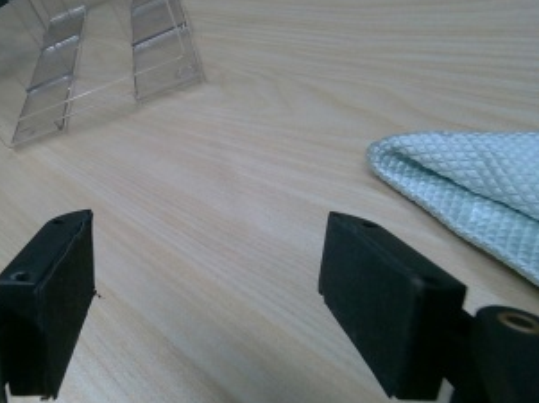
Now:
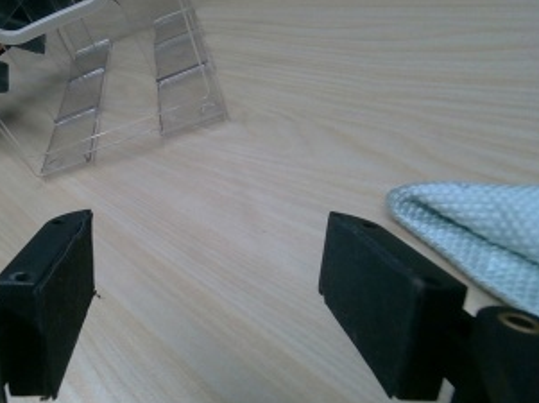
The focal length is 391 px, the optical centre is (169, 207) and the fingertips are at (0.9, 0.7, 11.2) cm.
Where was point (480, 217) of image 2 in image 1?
[463, 166]
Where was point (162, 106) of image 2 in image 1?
[136, 70]
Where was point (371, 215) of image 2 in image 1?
[351, 172]
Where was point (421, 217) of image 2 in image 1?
[402, 171]
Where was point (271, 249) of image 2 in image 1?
[248, 211]
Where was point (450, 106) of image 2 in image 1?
[434, 59]
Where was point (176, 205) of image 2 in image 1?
[150, 169]
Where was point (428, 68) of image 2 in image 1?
[413, 22]
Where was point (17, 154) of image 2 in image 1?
out of view
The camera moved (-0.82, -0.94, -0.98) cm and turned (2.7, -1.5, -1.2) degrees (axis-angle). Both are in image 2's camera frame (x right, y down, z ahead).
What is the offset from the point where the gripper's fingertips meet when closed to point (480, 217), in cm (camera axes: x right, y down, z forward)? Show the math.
Same point in image 1: (463, 166)
Lens distortion: small
Corrected for the turn = (463, 166) rotated by (-2.7, 1.5, 1.2) degrees = (479, 190)
Disparity in y = 190 - 217 = -27 px
Pixels from centre = 190 - 207 = -17 px
Depth = (focal length · move down - pixels from centre · move ahead) / disparity = (391 · (-0.94) - (-17) · (-0.98)) / (-27) = (-367.54 - 16.66) / (-27) = -384.2 / (-27) = 14.2 cm
Right of the camera = (x - centre x) · depth / focal length = (480 - 169) · 14.2 / 391 = 11.3 cm
Down from the camera = (y - centre y) · depth / focal length = (217 - 207) · 14.2 / 391 = 0.4 cm
From the fingertips = (right, down, depth) - fingertips = (11.3, 0.4, 14.2) - (0.9, 0.7, 11.2) = (10.4, -0.3, 3.0) cm
Is that point where the fingertips would close? no
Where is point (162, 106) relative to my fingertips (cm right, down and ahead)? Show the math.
Same point in image 1: (136, 70)
Lens distortion: small
Corrected for the turn = (136, 70) rotated by (-2.7, 1.5, 1.2) degrees = (149, 90)
Disparity in y = 90 - 106 = -16 px
Pixels from centre = 90 - 207 = -117 px
Depth = (focal length · move down - pixels from centre · move ahead) / disparity = (391 · (-0.94) - (-117) · (-0.98)) / (-16) = (-367.54 - 114.66) / (-16) = -482.2 / (-16) = 30.1 cm
Right of the camera = (x - centre x) · depth / focal length = (162 - 169) · 30.1 / 391 = -0.5 cm
Down from the camera = (y - centre y) · depth / focal length = (106 - 207) · 30.1 / 391 = -7.8 cm
From the fingertips = (right, down, depth) - fingertips = (-0.5, -7.8, 30.1) - (0.9, 0.7, 11.2) = (-1.4, -8.5, 18.9) cm
Is that point where the fingertips would close? no
